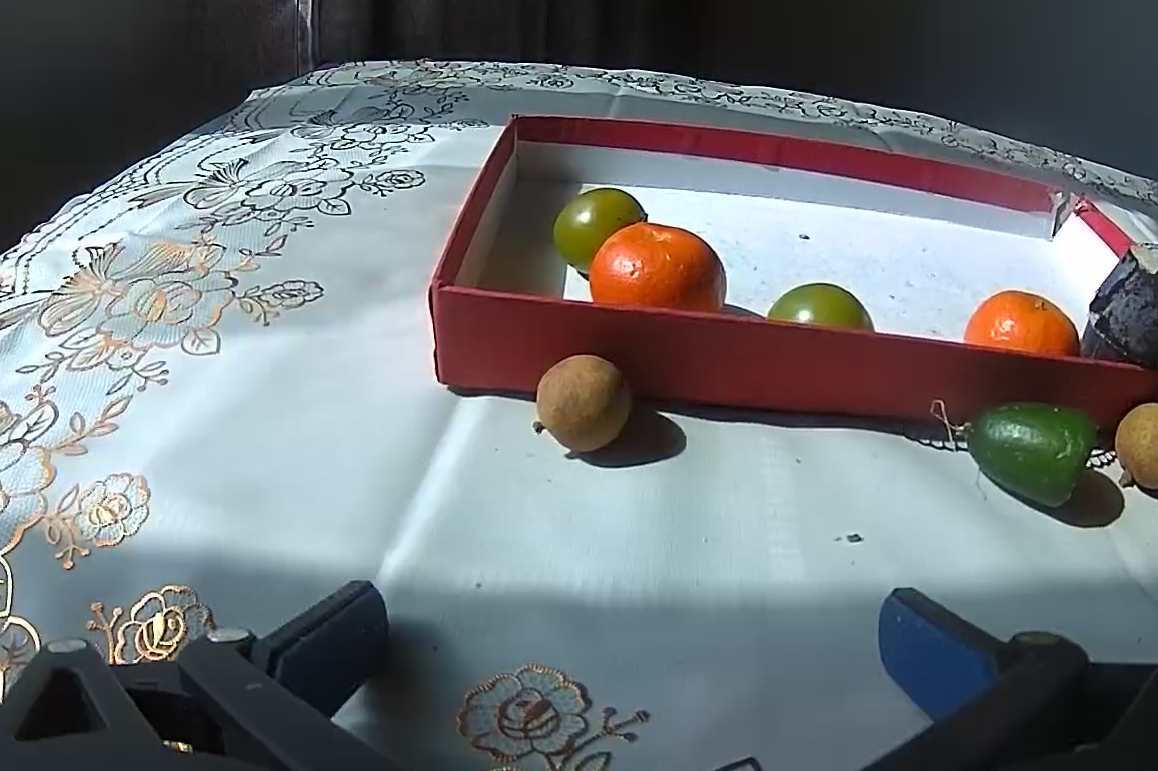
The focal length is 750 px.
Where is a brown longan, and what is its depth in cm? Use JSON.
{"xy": [583, 403], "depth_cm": 19.0}
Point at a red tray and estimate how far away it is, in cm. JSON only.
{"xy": [816, 380], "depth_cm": 21.1}
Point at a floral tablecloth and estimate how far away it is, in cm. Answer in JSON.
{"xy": [155, 380], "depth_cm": 20.7}
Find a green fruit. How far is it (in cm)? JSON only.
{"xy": [1031, 450], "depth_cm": 19.3}
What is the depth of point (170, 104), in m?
0.632
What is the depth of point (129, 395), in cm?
20.0
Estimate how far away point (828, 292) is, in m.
0.220
